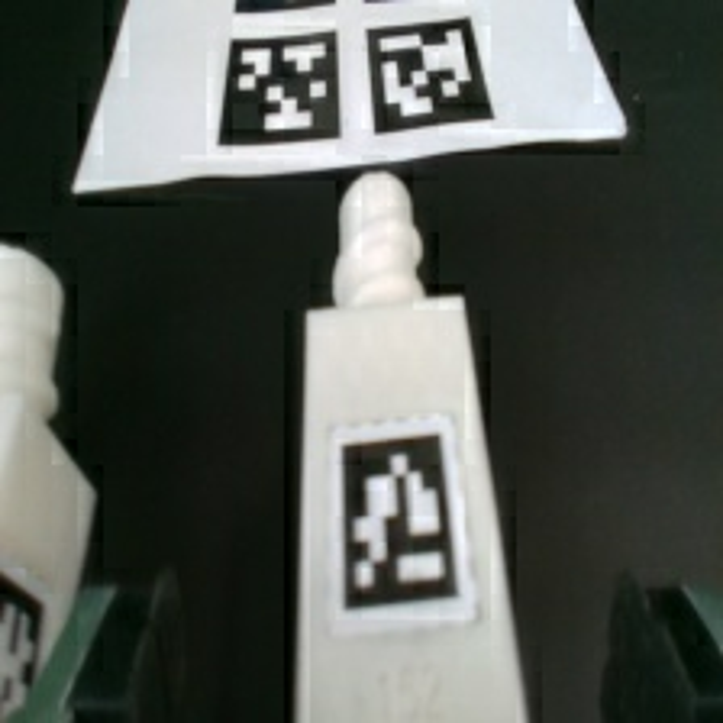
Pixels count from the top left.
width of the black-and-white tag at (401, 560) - 2.3 centimetres
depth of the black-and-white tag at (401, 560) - 8.8 centimetres
